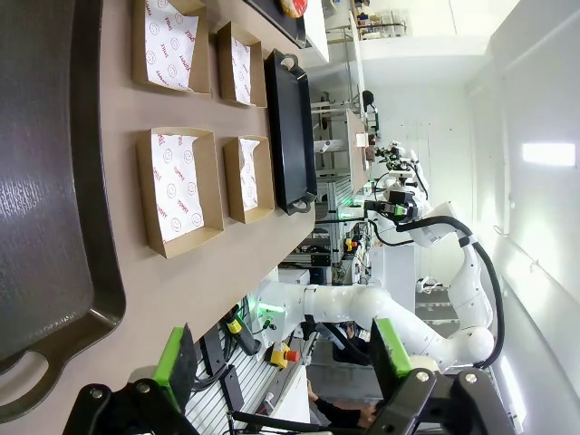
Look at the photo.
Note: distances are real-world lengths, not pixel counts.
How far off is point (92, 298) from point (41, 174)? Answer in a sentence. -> The real-world distance between point (41, 174) and point (92, 298) is approximately 0.125 metres.
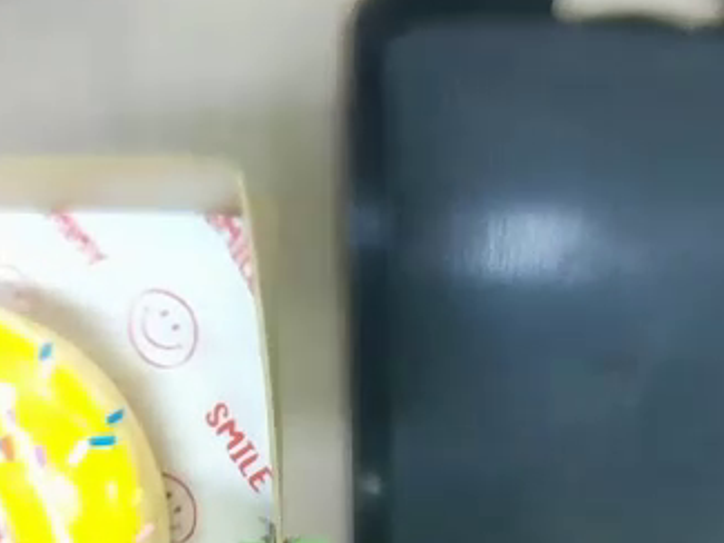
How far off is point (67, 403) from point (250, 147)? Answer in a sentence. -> The real-world distance between point (250, 147) and point (67, 403) is approximately 0.261 metres.
